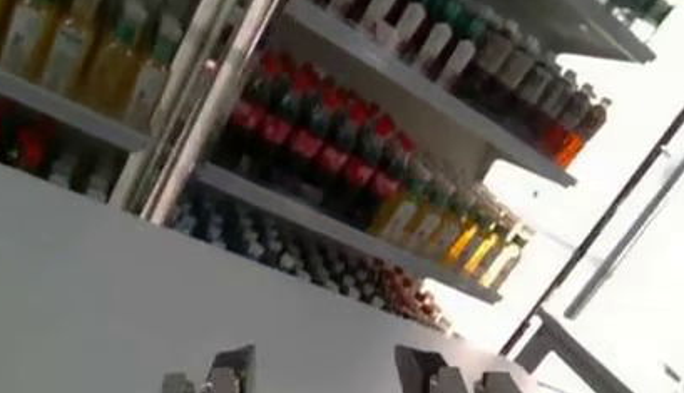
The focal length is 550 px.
Quick one: depth of pixel (119, 137)? about 0.98 metres
Need depth of pixel (477, 129) from the camera. about 1.29 metres
Give the 3D distance separating pixel (119, 137) and pixel (611, 372). about 1.06 metres
If you measured straight from pixel (579, 331) to pixel (554, 203) with a ruler, what would you get? about 0.38 metres
So how far away from us is pixel (554, 203) in this picture? about 1.54 metres
Between pixel (425, 12) and pixel (444, 326), which is further from where the shot was taken? pixel (444, 326)
In terms of distance from the camera, does pixel (611, 372) exceed pixel (579, 331)? (yes/no) no
